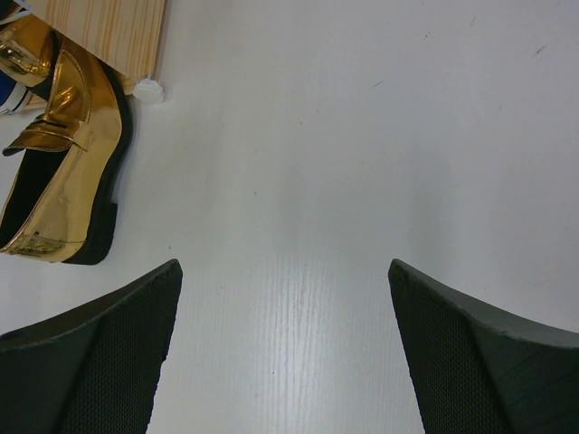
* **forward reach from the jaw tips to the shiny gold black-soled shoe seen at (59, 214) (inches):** 6.6
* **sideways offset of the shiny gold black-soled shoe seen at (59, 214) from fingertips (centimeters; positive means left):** 24.1
